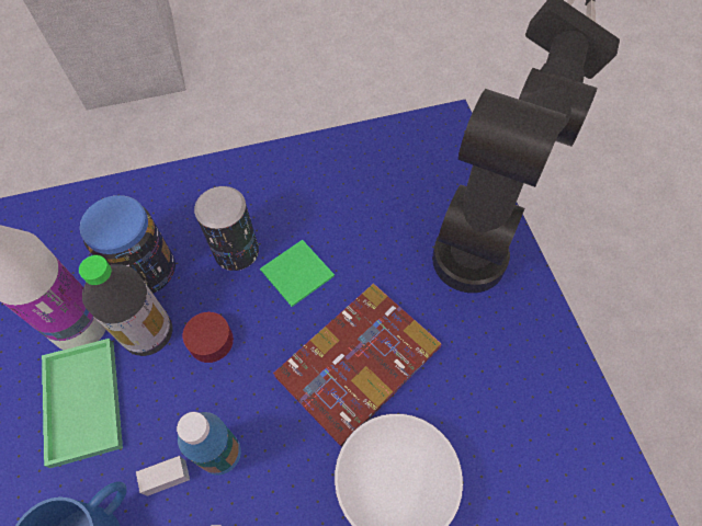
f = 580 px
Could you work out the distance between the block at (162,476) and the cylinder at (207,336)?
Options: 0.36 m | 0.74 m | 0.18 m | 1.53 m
0.18 m

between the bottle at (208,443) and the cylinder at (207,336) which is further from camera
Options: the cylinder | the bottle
the cylinder

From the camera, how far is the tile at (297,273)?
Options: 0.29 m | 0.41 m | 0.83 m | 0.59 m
0.83 m

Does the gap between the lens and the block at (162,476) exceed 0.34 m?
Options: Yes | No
Yes

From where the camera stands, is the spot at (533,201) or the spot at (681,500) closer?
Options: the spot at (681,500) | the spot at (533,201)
the spot at (681,500)

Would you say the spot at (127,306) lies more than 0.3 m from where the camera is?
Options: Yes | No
Yes

